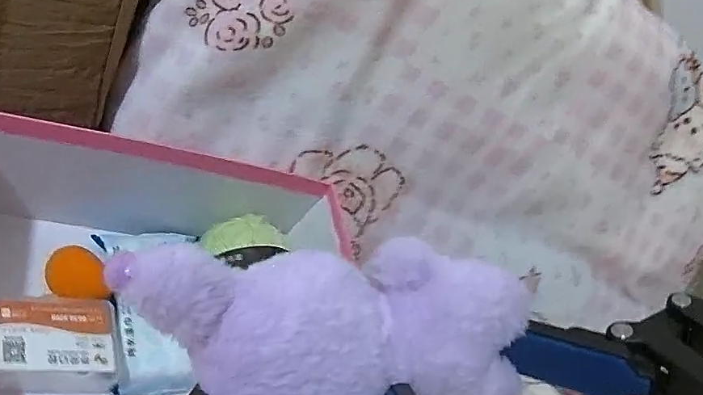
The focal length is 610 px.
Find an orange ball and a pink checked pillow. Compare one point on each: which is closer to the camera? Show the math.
Orange ball: pixel (75, 272), depth ≈ 38.7 cm
Pink checked pillow: pixel (414, 81), depth ≈ 42.9 cm
Depths: 38.7 < 42.9
Closer to the camera: orange ball
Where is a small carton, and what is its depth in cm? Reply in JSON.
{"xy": [51, 345], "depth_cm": 35.4}
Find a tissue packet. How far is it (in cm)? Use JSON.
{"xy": [152, 355], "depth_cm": 40.1}
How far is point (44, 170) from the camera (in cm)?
38.1
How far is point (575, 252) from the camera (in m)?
0.534
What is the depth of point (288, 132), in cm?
44.3
